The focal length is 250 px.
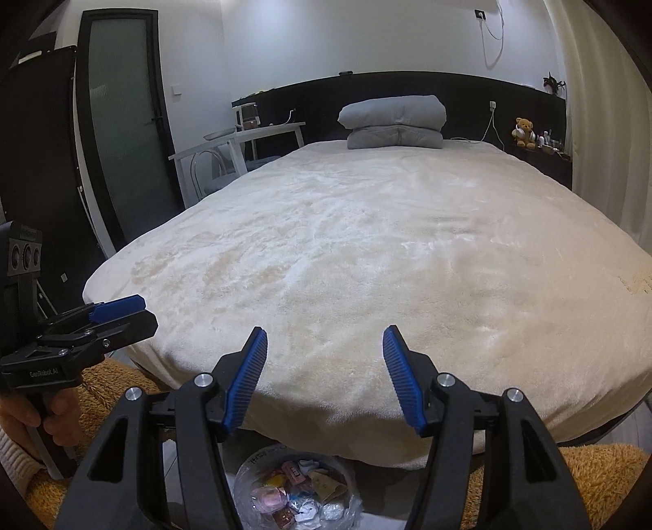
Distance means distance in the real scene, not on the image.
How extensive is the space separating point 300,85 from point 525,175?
1845 mm

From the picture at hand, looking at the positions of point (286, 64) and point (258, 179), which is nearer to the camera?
point (258, 179)

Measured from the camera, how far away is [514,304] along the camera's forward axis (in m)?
0.224

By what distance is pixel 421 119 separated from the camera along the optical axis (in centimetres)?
122.8

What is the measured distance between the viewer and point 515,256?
278 mm

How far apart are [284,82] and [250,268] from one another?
215.8 centimetres

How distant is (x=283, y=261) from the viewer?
36.1 cm

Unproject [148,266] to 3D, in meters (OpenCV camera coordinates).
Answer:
(-0.337, -0.010, 0.402)

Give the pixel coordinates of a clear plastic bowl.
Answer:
[270,499]

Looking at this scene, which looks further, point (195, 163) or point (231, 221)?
point (195, 163)

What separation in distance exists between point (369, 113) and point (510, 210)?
4.079ft

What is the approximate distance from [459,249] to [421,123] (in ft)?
4.379

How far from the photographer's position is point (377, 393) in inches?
7.99

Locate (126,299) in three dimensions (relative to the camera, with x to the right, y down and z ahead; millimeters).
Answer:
(-183, 27, 180)

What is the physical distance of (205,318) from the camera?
11.98 inches

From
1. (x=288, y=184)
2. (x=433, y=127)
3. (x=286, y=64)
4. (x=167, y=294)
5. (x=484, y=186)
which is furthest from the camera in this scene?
(x=286, y=64)

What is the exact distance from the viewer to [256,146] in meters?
2.094

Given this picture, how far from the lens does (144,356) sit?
0.310 metres
